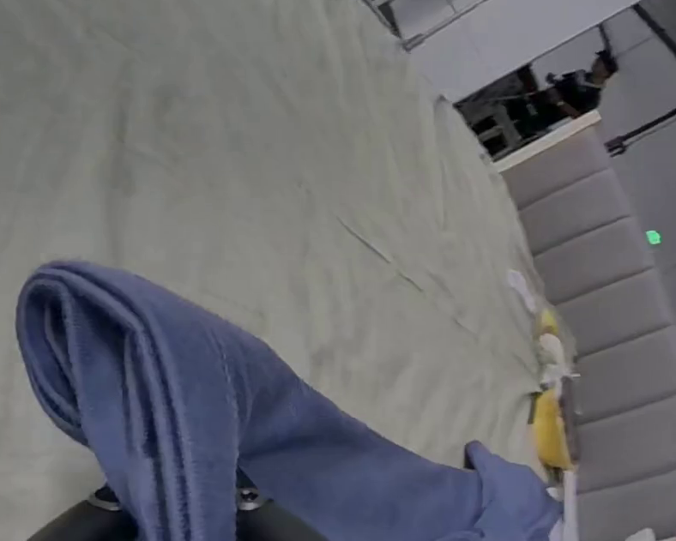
### How far is the surface at (404, 286) from me, looking through this camera?
0.501 m

### How far is the surface at (149, 484) from me, looking through this camera?
0.078 m

### How far is the surface at (464, 141) from me, looking through this camera?
1.204 m

